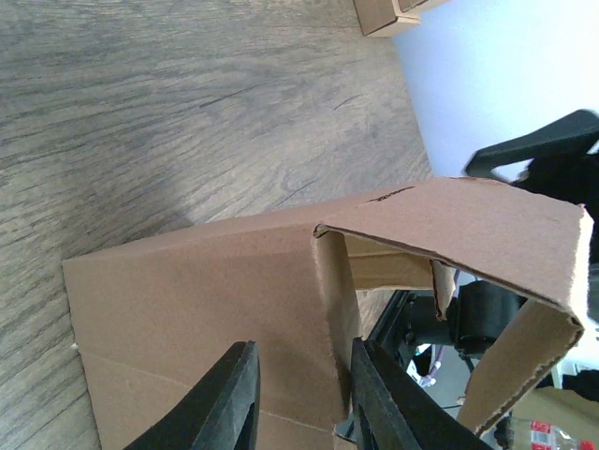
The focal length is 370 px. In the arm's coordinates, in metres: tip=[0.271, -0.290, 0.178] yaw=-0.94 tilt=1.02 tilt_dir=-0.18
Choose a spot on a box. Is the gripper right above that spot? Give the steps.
Box: pixel (161, 304)
Spot straight below the gripper: (303, 361)
Offset right in the picture ≈ -0.006 m
Offset up in the picture ≈ 0.016 m
Picture right, in the arm's axes = (cos(yaw), sin(yaw)) = (cos(-0.94), sin(-0.94)) = (0.590, -0.808)
Picture up, in the arm's axes = (-sin(yaw), cos(yaw)) = (0.808, 0.590)
Move = offset right · picture right + offset up · picture up = -0.006 · (0.590, -0.808) + 0.016 · (0.808, 0.590) = (0.009, 0.014) m
Target = tip + move = (0.271, -0.290) + (0.009, 0.014) = (0.280, -0.276) m
Length of the move = √(0.009² + 0.014²) = 0.017 m
Lined up (within 0.02 m)? 0.017 < 0.02, so yes
